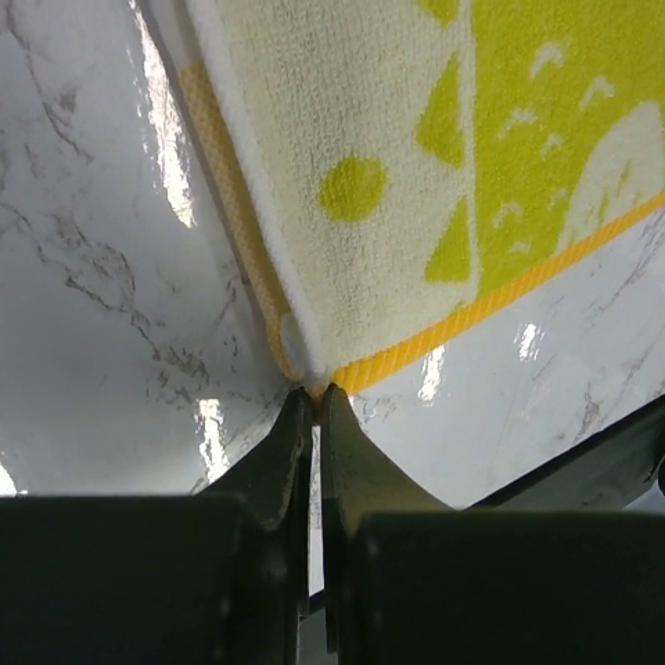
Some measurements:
- How far left or right of the fingertips is the towel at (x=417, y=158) (metres)? Answer in JSON. Count right as positive.
- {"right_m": 0.023}
- how far forward along the gripper's pointing direction is the towel relative to the finger tips
Measure in metres. Answer in JSON.
- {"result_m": 0.029}
